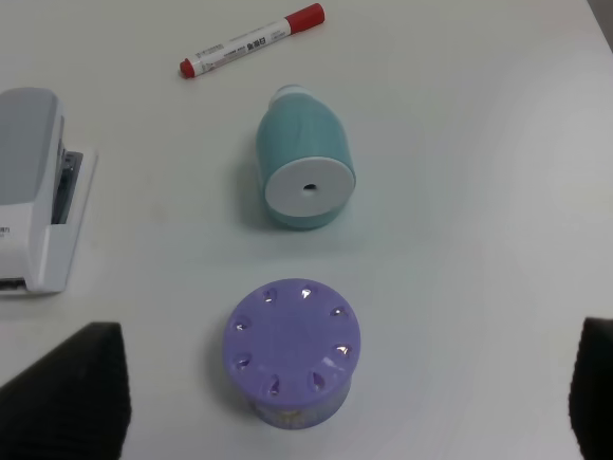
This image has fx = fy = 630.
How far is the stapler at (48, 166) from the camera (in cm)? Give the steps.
Real size ≈ 13.6 cm
Opposite edges: (48, 90), (48, 293)
Size in pixels = 293 - 90 = 203 px
Distance from the camera = focal length · real size / size in pixels = 630 · 13.6 / 203 = 42.2 cm
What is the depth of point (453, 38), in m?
0.593
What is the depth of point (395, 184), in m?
0.486
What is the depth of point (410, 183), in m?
0.487
